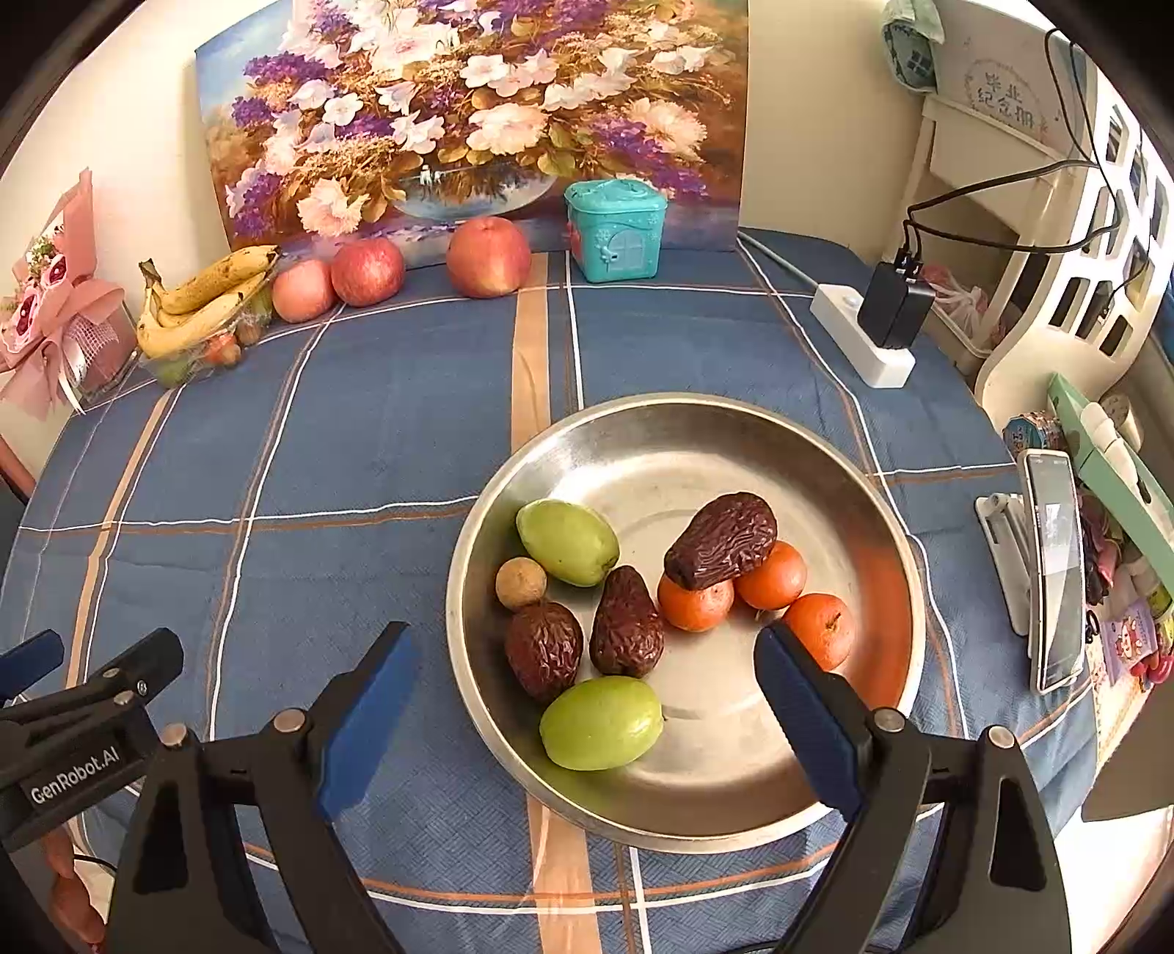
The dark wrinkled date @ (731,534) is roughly 0.032 m across.
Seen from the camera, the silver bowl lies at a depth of 0.166 m.
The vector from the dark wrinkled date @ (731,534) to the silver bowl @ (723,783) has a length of 0.113 m.
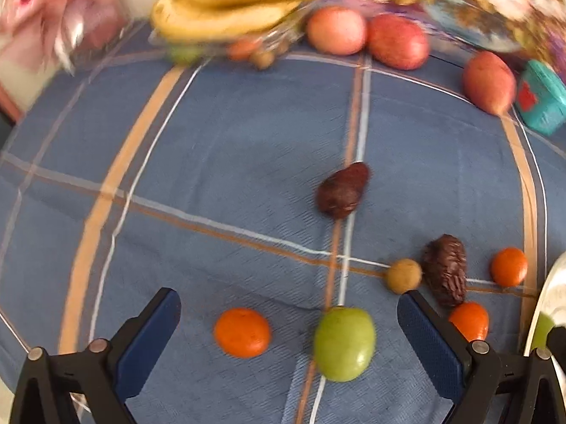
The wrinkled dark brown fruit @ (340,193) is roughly 0.029 m across.
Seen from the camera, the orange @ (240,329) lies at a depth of 0.147 m.
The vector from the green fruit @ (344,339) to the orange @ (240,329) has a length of 0.063 m.
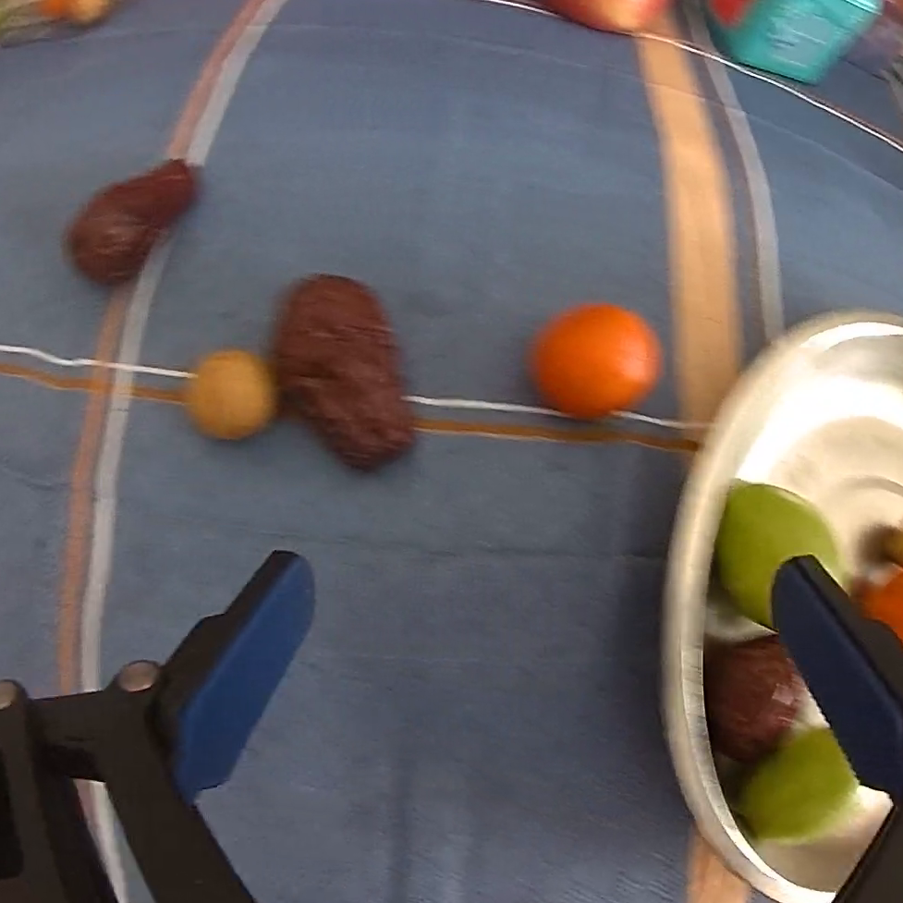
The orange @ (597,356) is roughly 0.038 m across.
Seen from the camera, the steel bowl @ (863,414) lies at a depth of 0.209 m.
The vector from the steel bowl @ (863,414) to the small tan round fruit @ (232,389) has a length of 0.231 m.
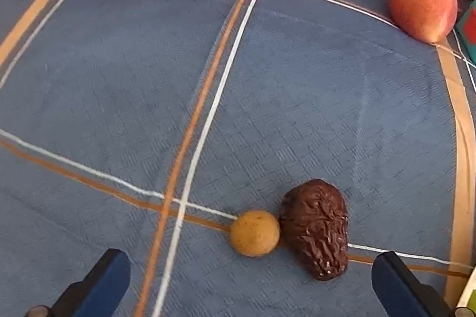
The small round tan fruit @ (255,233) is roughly 0.026 m across.
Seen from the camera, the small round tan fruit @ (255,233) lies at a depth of 0.145 m.
